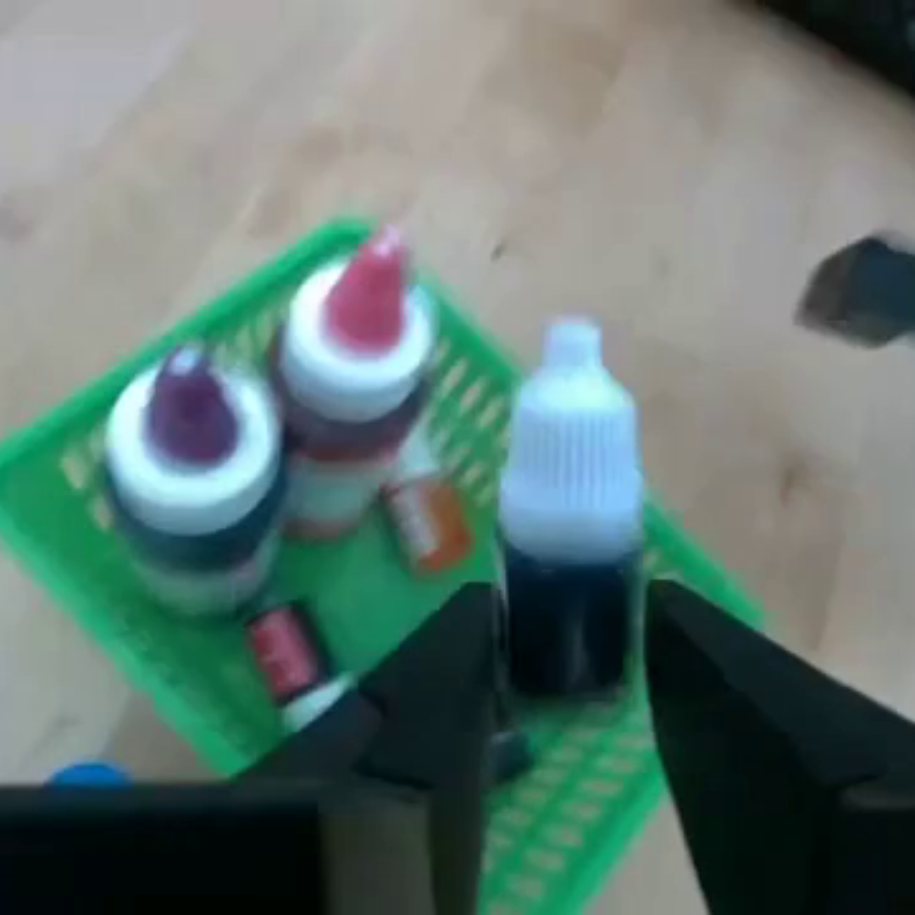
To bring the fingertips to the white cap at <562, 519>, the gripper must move 0.0 inches to the left, 0.6 inches up and 0.3 inches back.
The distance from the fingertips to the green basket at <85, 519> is 4.6 inches.
